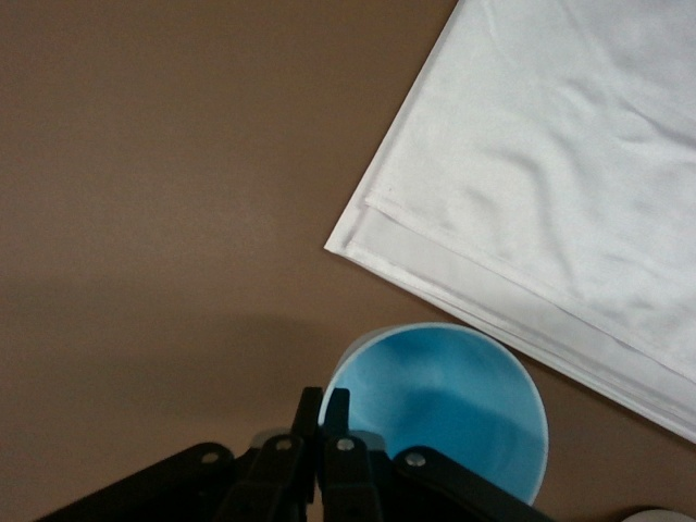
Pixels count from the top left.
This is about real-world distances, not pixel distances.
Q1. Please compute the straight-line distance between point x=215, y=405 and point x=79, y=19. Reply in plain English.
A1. 11.8 in

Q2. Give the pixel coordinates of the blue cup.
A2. x=446, y=397

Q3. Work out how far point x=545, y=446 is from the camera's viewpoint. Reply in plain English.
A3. 5.8 in.

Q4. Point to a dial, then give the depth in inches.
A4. I can't see the dial here.

